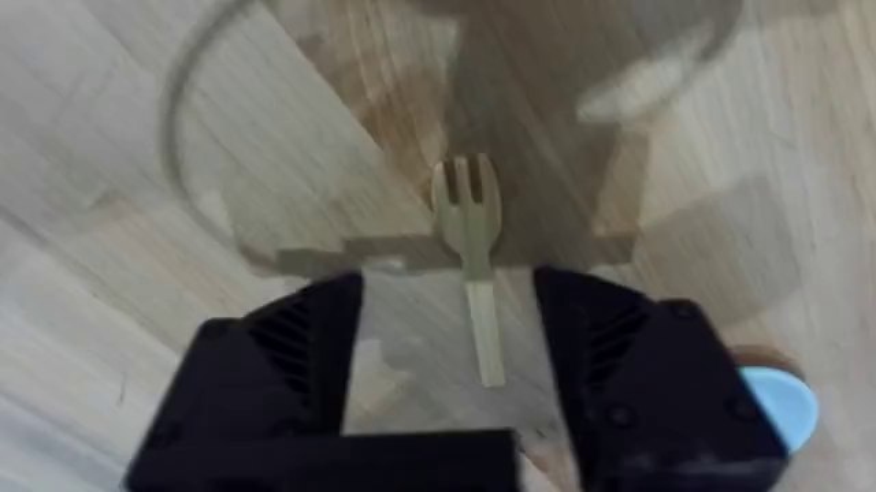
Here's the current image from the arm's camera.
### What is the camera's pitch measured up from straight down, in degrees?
31

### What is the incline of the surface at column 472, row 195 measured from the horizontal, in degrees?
6

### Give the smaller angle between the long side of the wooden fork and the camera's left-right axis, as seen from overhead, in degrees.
77

